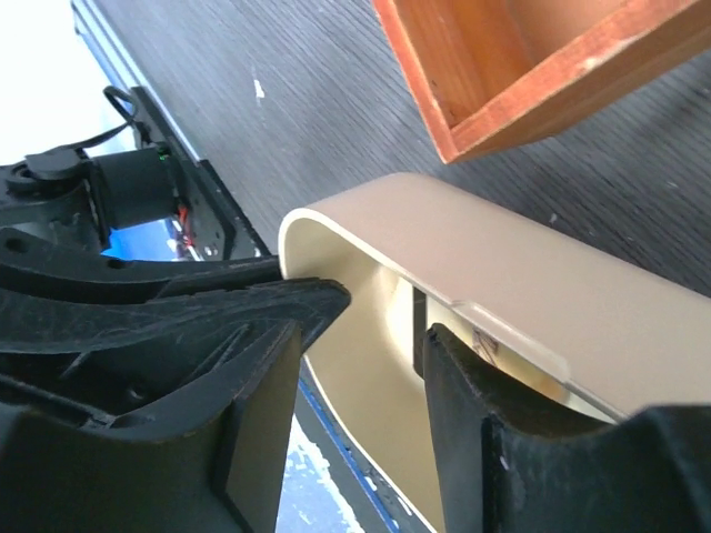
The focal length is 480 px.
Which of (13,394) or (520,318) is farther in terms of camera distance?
(13,394)

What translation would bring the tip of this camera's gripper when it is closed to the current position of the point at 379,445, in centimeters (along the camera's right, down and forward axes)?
(0.8, 4.7, 2.9)

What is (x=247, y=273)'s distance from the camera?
0.583ft

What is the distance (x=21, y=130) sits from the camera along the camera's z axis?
2.102ft

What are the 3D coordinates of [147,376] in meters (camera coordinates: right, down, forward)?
(-0.072, 0.038, 0.166)

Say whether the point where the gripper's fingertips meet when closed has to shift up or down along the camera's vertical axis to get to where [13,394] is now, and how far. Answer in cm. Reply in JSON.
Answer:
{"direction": "down", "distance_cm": 1.8}

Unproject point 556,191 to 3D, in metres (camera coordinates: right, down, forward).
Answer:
(0.064, -0.024, 0.150)

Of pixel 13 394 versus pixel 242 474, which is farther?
pixel 13 394

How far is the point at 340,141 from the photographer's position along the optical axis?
9.23 inches

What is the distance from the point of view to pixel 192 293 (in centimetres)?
17.6

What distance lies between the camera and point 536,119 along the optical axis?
10.8 cm

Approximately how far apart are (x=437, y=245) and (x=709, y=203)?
0.235 ft

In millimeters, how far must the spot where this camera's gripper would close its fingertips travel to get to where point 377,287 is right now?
54

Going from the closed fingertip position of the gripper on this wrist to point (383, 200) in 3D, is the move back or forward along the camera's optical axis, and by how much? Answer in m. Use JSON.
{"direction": "back", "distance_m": 0.022}

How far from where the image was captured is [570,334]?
8.6 centimetres

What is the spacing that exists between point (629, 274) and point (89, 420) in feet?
0.521

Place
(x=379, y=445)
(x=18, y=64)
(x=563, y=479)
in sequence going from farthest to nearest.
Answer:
(x=18, y=64), (x=379, y=445), (x=563, y=479)

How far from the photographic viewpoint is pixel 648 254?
0.437ft

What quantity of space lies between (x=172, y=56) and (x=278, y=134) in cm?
15.9

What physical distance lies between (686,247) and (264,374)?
11.3 cm

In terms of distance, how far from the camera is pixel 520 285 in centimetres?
9.7

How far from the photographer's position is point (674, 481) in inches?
1.24

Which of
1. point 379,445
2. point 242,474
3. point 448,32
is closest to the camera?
point 242,474

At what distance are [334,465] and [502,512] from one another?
1.029ft

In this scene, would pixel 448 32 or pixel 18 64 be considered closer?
pixel 448 32

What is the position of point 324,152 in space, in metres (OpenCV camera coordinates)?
(-0.015, -0.058, 0.248)

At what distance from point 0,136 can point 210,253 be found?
1.427 ft
